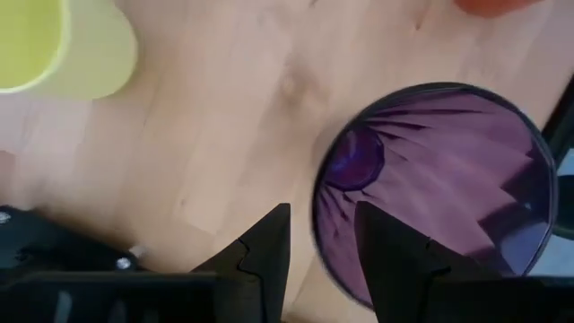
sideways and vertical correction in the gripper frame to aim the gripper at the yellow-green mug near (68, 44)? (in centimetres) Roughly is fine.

left by 13 cm, up by 6 cm

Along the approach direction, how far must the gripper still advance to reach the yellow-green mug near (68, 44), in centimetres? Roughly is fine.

7 cm

